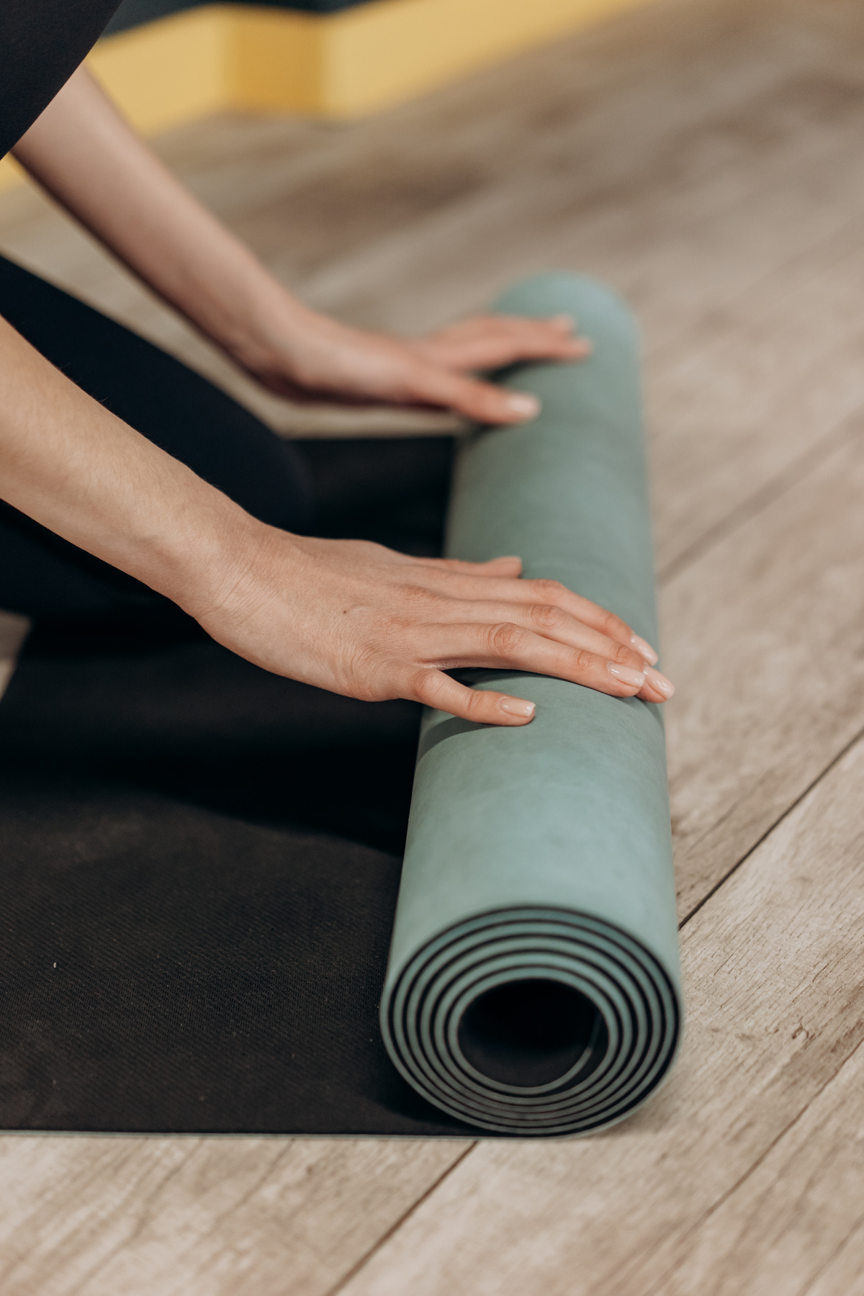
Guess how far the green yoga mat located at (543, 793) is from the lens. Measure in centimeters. about 75.3 cm
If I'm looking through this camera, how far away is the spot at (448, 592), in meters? about 0.831 m
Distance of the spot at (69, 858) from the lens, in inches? about 35.3 in
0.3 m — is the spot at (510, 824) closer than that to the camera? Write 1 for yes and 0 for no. 0
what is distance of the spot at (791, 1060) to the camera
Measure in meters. about 0.798 m
